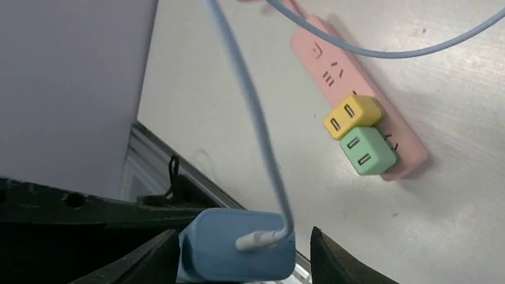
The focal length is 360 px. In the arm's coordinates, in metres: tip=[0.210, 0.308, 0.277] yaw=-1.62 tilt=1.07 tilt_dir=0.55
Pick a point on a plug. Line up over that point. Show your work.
Plug: at (210, 258)
Where the gripper would land: (454, 200)
Error right in the picture ≈ -0.001 m
Error up in the picture ≈ -0.006 m
Picture right, in the arm's axes = (cos(yaw), sin(yaw)) = (cos(-1.62), sin(-1.62)) = (-0.049, -0.999)
Picture up, in the arm's axes = (-sin(yaw), cos(yaw)) = (0.999, -0.049)
Move = error right · picture right + error up · picture up = -0.001 · (-0.049, -0.999) + (-0.006) · (0.999, -0.049) = (-0.006, 0.001) m
Goal = tip + move = (0.210, 0.308) + (-0.006, 0.001) = (0.204, 0.309) m
Length of the move = √((-0.006)² + 0.001²) = 0.006 m
Lined up before moving (within 0.02 m)? 0.006 < 0.02, so yes
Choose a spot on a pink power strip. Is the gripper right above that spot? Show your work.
Pink power strip: at (337, 73)
Where the gripper would land: (454, 200)
Error right in the picture ≈ -0.107 m
Error up in the picture ≈ 0.130 m
Picture right, in the arm's axes = (cos(yaw), sin(yaw)) = (cos(-1.62), sin(-1.62)) = (-0.049, -0.999)
Picture up, in the arm's axes = (-sin(yaw), cos(yaw)) = (0.999, -0.049)
Move = error right · picture right + error up · picture up = -0.107 · (-0.049, -0.999) + 0.130 · (0.999, -0.049) = (0.135, 0.101) m
Goal = tip + move = (0.210, 0.308) + (0.135, 0.101) = (0.345, 0.409) m
Length of the move = √(0.135² + 0.101²) = 0.169 m
Lined up (within 0.02 m)? 0.169 ≥ 0.02, so no
